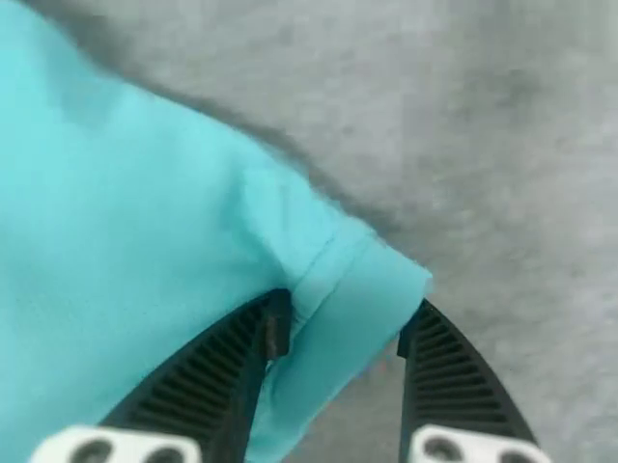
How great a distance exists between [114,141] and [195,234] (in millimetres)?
31

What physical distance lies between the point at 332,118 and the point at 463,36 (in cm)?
4.3

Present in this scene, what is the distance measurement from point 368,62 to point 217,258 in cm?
6.7

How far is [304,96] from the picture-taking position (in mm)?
116

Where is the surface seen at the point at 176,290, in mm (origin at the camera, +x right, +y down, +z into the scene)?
(-40, 16, 121)

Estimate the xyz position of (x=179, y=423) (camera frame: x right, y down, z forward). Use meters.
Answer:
(-0.026, 0.035, 0.081)

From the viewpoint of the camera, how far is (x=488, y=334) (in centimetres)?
14.7

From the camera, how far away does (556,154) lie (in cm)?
13.6

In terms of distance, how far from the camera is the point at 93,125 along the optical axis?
0.110m

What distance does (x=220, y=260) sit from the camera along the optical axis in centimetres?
12.1

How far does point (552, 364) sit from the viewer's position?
15.6 cm

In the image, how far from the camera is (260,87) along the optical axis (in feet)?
0.370

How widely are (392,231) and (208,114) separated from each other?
0.061 meters

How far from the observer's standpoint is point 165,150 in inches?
4.46

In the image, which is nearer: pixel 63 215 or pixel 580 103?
pixel 63 215

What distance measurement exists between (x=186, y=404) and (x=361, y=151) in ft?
0.253

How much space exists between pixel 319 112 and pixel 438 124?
35 millimetres

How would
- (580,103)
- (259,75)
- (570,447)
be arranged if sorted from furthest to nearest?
(570,447) → (580,103) → (259,75)

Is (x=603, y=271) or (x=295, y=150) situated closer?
(x=295, y=150)

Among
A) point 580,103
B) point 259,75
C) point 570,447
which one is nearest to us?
point 259,75

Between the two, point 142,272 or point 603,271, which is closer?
point 142,272

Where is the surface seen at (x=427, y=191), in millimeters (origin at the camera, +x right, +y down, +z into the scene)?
(32, -12, 129)

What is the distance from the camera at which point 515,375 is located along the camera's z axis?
15.3 cm
